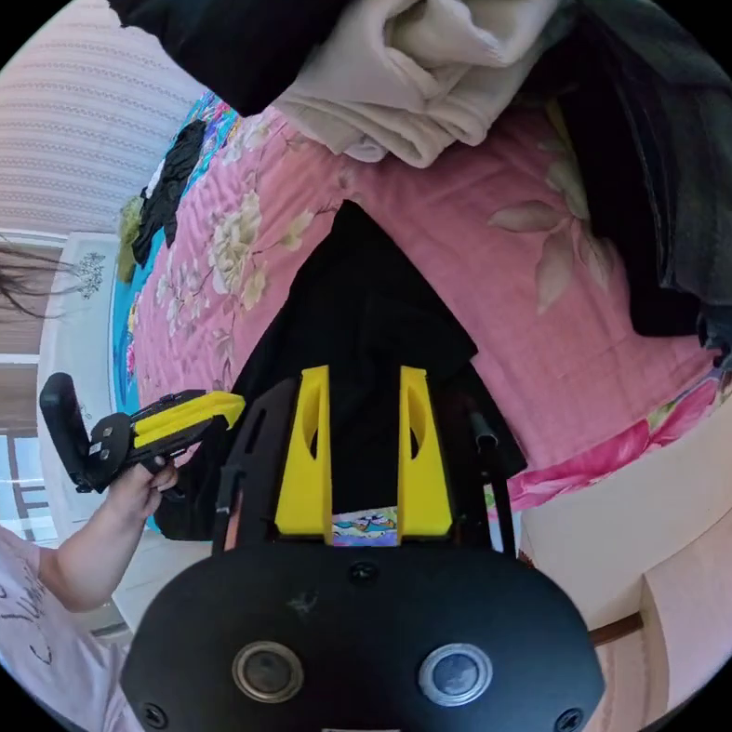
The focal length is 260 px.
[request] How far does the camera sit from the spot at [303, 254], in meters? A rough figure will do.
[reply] It's roughly 0.30 m from the lens.
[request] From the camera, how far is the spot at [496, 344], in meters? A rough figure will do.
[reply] The depth is 0.19 m.
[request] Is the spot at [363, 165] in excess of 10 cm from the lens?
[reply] yep
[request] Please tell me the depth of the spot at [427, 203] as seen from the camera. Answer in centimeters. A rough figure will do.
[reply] Estimated at 22 cm.
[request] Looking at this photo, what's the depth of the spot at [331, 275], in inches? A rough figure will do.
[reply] About 11 in.
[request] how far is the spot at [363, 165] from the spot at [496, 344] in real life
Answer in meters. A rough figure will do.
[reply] They're about 0.25 m apart.
